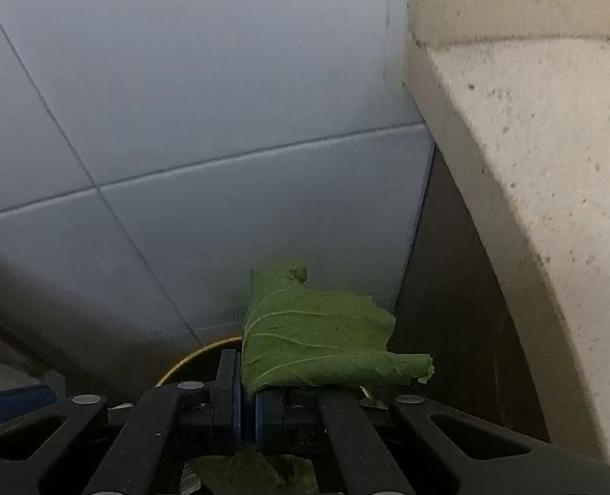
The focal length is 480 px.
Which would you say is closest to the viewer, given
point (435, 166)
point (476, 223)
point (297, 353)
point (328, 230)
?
point (297, 353)

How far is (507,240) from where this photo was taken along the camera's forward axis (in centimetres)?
18.1

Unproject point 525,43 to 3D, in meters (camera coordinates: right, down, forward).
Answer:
(0.123, -0.110, 0.227)

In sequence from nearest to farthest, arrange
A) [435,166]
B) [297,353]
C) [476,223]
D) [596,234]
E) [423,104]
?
[297,353]
[596,234]
[476,223]
[423,104]
[435,166]

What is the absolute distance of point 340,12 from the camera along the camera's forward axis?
222mm

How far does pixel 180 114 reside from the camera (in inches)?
10.17

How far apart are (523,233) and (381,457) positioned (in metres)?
0.126

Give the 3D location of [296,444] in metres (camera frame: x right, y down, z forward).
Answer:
(-0.001, 0.040, 0.093)

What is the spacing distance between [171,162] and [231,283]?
16.2 cm

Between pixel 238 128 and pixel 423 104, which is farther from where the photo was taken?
pixel 238 128

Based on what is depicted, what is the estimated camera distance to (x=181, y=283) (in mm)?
411

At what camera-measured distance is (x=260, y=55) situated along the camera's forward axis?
236 millimetres

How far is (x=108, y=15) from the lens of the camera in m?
0.195

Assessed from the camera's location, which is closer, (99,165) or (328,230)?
(99,165)

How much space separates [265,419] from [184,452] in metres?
0.018

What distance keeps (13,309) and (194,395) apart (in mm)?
393

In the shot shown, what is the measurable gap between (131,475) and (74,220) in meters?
0.292

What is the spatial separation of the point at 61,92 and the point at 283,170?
149mm

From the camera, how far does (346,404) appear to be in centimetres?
9.1

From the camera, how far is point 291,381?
104mm

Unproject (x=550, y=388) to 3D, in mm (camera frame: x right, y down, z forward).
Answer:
(93, 51, 158)

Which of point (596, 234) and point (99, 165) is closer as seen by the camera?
point (596, 234)

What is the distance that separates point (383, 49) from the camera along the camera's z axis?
0.245 m
